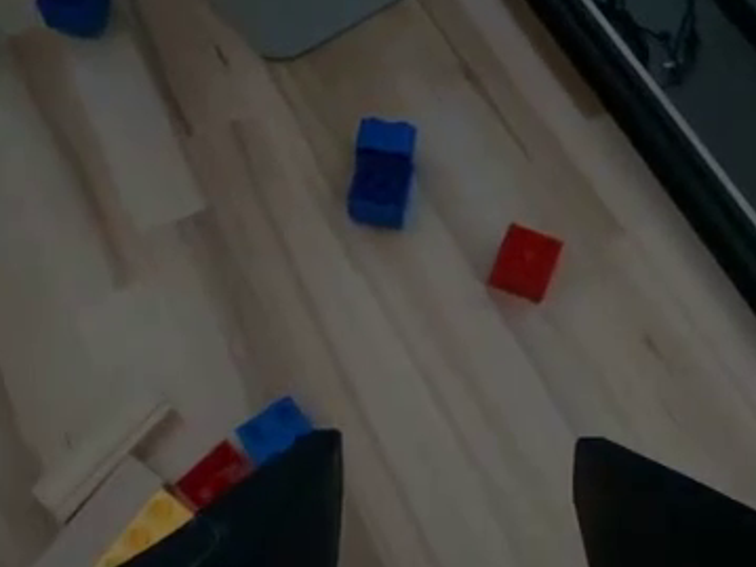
### Would you need to slide right to line up with the red block at (529, 251)?
yes

### how far left or right do the fingers have to go to be in line with the small blue block at (266, 435)
Round it.
8 cm to the left

### How far forward along the gripper's pointing direction does the red block at (529, 251) sit relative to the gripper's fingertips? Round it.
approximately 27 cm

### Moving forward 9.8 cm along where it's aimed, does the hand stay short of the small blue block at (266, 435)?
yes

